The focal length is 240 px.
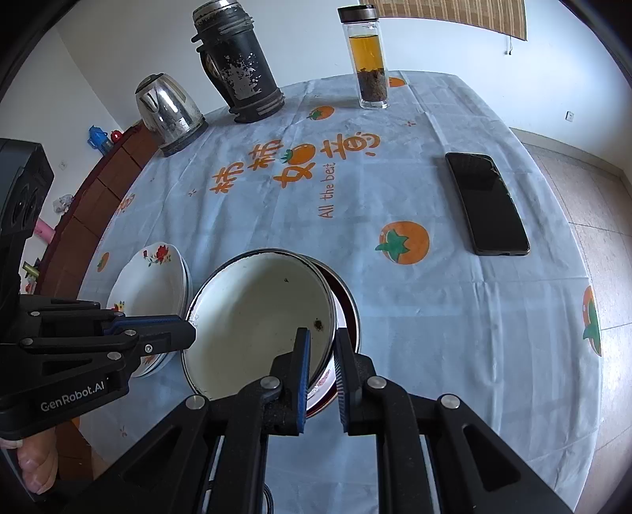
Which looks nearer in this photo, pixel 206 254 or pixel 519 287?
pixel 519 287

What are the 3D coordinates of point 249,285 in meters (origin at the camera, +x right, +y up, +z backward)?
(-0.051, -0.010, -0.173)

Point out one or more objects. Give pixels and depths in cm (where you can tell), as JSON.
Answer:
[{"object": "red-rimmed bowl", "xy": [350, 312]}, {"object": "black thermos jug", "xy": [237, 67]}, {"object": "glass tea bottle", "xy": [369, 63]}, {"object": "steel kettle", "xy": [170, 115], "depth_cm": 45.5}, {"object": "black phone", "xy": [488, 204], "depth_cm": 22.4}, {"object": "white enamel bowl", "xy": [257, 316], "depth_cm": 17.6}]

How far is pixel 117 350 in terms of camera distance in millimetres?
78

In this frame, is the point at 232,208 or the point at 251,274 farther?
the point at 232,208

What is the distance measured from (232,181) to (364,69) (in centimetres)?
31.5

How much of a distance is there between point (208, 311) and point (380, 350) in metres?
0.14

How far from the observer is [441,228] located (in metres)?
0.23

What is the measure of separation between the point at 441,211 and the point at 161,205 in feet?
1.61

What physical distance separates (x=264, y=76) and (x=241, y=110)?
10.0 cm

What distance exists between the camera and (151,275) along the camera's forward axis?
10.98 inches

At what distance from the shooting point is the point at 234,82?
37.6 cm

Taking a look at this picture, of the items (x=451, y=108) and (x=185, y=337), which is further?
(x=451, y=108)

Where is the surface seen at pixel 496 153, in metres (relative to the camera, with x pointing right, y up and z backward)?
(0.274, 0.182, -0.264)

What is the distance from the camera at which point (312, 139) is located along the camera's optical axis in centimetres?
36.6

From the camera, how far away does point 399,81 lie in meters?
0.44

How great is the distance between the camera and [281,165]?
1.142 feet

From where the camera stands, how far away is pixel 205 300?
0.16 metres
